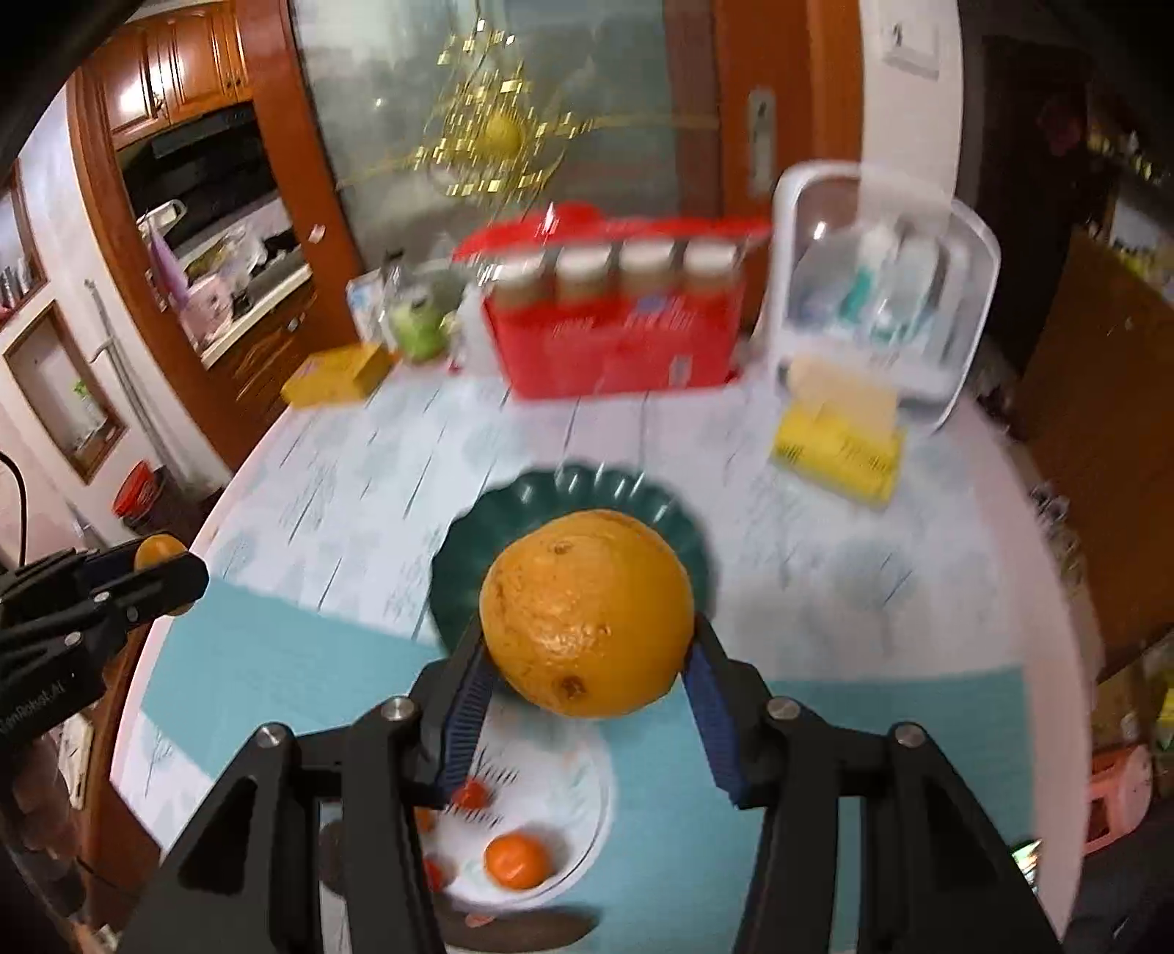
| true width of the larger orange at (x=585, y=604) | 5.1 cm |
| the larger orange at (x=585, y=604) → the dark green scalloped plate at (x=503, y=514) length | 33.9 cm |
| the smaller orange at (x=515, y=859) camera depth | 21.7 cm |
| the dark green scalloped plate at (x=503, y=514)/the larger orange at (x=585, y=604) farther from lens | the dark green scalloped plate |
